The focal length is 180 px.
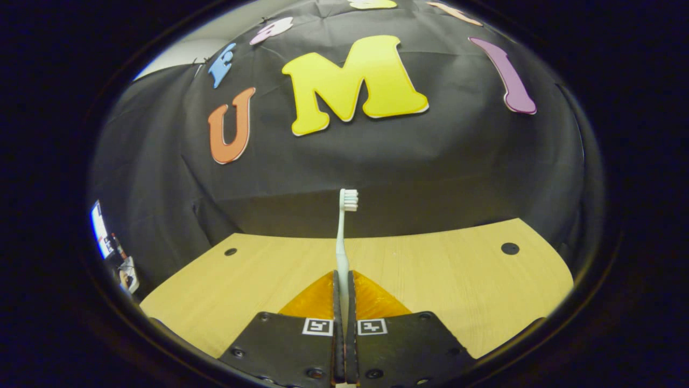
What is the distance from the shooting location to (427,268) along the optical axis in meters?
0.31

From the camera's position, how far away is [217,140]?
0.55 metres

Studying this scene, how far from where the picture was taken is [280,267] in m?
0.38

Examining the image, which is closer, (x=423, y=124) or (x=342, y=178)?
(x=423, y=124)

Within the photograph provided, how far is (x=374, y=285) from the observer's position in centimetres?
11.3

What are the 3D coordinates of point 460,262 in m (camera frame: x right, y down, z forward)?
(0.246, 0.156, 0.289)

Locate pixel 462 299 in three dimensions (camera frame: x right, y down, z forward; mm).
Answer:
(199, 196, 195)

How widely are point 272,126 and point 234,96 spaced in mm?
318

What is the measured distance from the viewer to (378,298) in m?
0.09

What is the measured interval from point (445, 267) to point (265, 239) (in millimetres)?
552

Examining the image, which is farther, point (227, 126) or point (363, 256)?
point (227, 126)

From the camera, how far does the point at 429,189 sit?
392mm

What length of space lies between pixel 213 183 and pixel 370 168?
681 mm

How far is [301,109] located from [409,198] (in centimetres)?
40.5

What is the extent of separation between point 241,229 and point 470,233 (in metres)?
0.83

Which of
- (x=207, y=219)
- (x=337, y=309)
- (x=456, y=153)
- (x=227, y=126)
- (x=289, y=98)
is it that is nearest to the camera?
(x=337, y=309)

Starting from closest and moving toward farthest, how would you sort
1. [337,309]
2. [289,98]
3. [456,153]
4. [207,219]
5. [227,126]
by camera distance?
[337,309] < [456,153] < [289,98] < [227,126] < [207,219]

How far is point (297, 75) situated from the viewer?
383 millimetres

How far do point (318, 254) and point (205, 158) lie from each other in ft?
2.41

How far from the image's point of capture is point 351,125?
1.295ft

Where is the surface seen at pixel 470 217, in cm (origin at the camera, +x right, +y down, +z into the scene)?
(34.5, 5.9, 39.0)

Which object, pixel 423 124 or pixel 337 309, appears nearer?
pixel 337 309

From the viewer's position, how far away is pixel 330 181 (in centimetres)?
45.7
